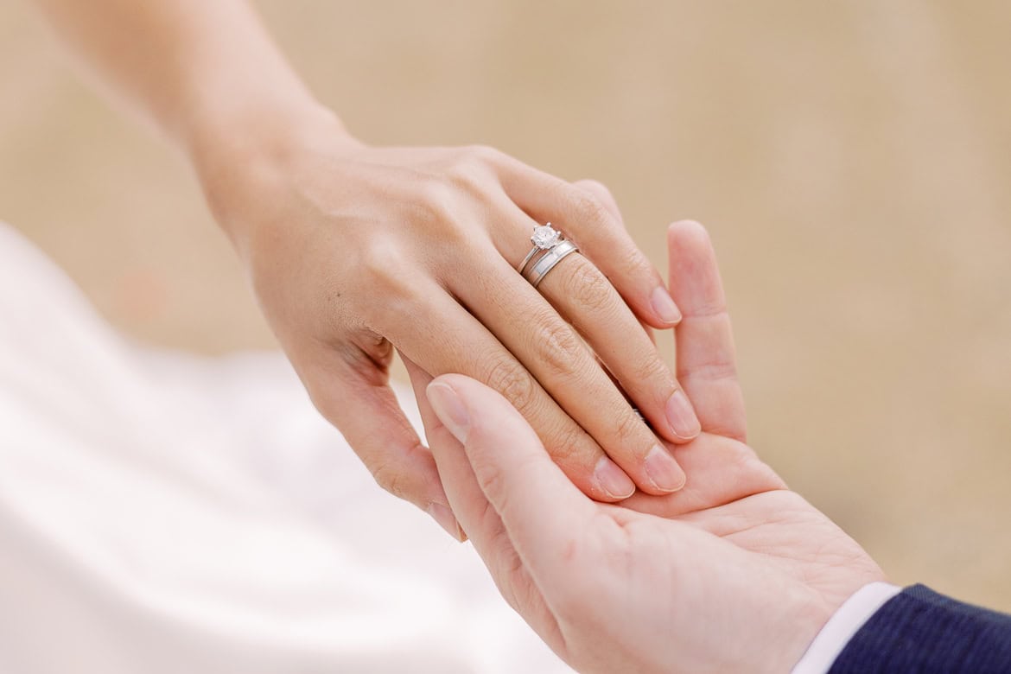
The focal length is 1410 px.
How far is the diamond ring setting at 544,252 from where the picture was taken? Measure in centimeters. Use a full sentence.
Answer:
Seen from the camera, the diamond ring setting at 544,252 lies at a depth of 44.0 centimeters.
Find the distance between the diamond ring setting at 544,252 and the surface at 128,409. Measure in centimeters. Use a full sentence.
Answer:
The distance of the diamond ring setting at 544,252 from the surface at 128,409 is about 18.9 centimeters.
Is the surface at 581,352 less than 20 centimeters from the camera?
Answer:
No
